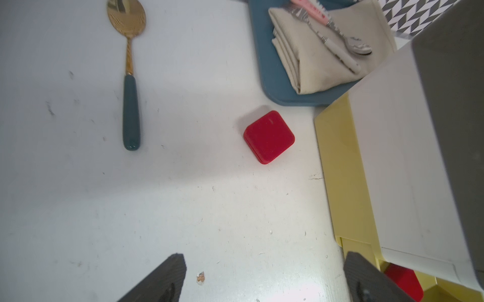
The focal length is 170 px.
Where do I need to move, side to side and up and down, to be pointing at the beige cloth napkin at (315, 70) in centimetres? Answer in JSON. Count right and up as positive.
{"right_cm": 10, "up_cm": 9}

Where do I need to move, side to side and up and down, to be pointing at the teal handle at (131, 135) in centimetres? Answer in JSON. Count right and up as positive.
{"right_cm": -14, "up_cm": 2}

Where do I need to move, side to side and up and down, to be pointing at the blue tray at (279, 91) in centimetres? Answer in JSON. Use signs: + is right and up.
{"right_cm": 4, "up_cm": 6}

Where do I need to move, side to side and up and down, to be pointing at the gold spoon in centimetres? Answer in JSON. Use signs: + is right and up.
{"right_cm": -17, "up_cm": 15}

Where do I need to move, side to side and up and down, to be pointing at the red box at (268, 134) in centimetres? Answer in JSON. Use signs: + is right and up.
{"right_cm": 2, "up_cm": 1}

From where this photo was taken, how far away is the blue tray in centimetres? Answer in JSON.
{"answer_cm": 28}

